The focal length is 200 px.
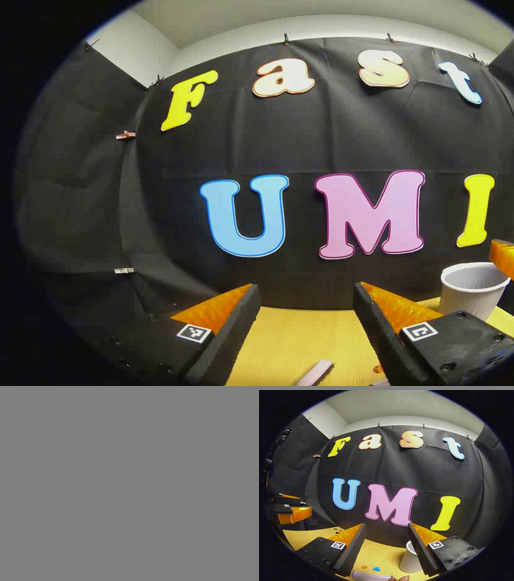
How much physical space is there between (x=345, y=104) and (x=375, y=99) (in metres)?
0.121

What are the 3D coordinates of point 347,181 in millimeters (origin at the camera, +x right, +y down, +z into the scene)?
(272, -42, 552)

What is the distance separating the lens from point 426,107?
1.464 ft

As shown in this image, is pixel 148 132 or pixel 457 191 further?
pixel 148 132

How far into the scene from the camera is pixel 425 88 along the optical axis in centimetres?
43.7

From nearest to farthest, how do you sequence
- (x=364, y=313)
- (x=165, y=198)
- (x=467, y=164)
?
1. (x=364, y=313)
2. (x=467, y=164)
3. (x=165, y=198)

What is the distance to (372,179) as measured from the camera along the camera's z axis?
533mm

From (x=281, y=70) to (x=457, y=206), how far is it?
89.7 cm

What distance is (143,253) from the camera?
740 millimetres

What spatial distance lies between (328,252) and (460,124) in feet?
2.530

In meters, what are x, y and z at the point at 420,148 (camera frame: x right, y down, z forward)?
(0.531, -0.179, 0.470)

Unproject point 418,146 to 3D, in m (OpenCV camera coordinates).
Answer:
(0.522, -0.189, 0.473)

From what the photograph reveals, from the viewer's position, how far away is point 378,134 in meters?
0.523

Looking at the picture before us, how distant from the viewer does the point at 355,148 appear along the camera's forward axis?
547 millimetres

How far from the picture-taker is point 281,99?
2.040 ft

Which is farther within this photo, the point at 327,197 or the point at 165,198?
the point at 165,198

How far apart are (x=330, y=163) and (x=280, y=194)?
19.4 cm

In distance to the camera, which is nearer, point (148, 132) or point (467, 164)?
point (467, 164)

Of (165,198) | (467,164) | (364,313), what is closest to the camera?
(364,313)

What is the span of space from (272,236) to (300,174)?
25.0 cm

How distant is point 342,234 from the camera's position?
0.559 metres

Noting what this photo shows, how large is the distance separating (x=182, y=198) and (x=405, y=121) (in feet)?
2.893

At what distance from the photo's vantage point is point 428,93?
43.5 cm
